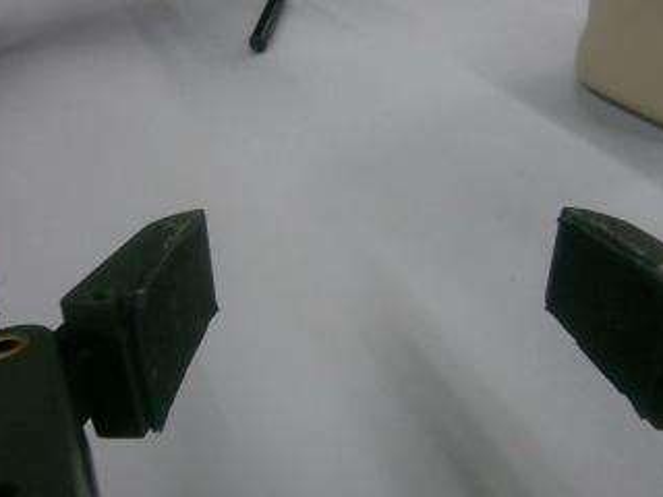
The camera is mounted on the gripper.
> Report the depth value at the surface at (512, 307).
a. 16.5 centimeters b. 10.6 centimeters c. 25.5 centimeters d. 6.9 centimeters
a
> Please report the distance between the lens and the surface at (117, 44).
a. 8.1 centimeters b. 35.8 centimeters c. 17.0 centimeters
b
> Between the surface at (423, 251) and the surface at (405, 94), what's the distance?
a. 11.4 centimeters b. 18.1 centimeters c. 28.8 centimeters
a
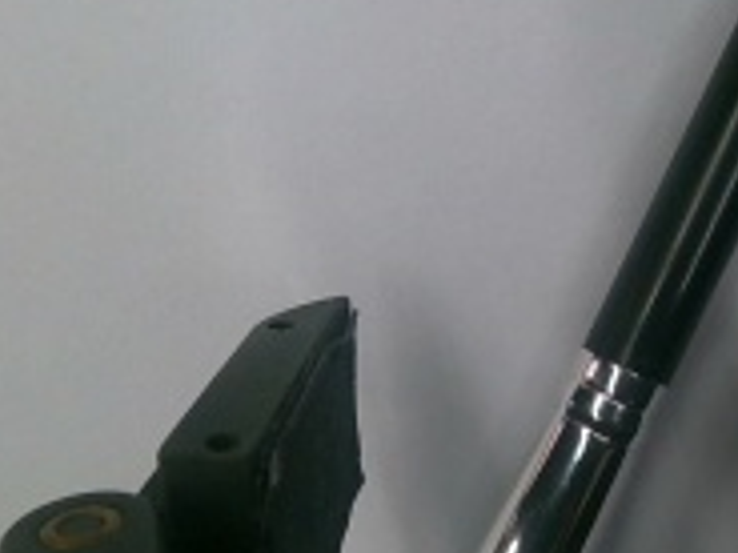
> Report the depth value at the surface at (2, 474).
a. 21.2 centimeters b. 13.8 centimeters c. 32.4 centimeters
b
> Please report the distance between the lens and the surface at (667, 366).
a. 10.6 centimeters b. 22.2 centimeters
a
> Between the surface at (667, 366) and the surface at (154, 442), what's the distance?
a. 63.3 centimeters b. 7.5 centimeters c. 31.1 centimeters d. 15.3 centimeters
b
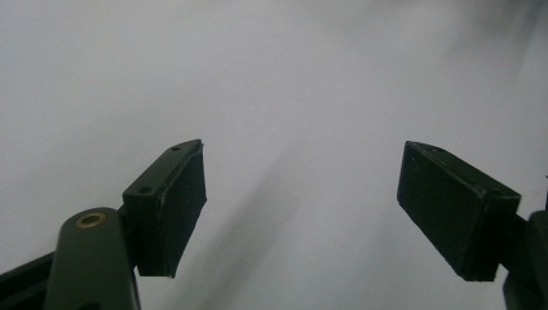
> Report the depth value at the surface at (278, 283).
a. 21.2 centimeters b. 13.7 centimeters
b
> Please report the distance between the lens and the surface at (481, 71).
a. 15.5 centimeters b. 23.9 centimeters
b
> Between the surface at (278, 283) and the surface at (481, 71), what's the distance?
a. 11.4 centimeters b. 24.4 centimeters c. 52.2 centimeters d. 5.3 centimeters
b
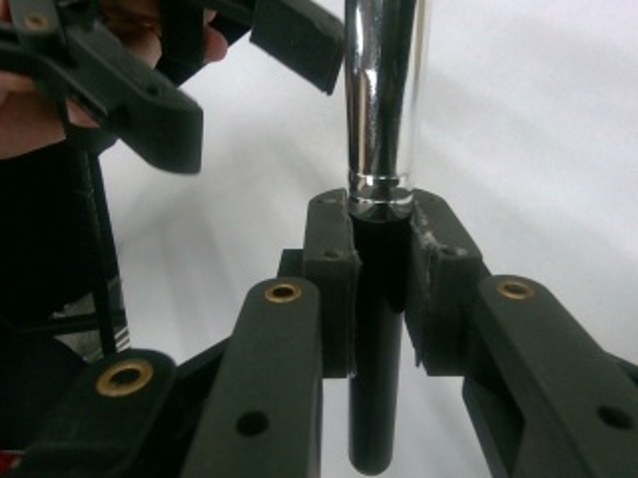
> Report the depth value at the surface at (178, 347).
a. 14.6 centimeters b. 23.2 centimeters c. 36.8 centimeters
b
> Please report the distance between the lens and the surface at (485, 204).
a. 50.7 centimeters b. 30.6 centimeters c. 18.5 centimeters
c
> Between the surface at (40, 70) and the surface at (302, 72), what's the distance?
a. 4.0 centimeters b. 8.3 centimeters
b
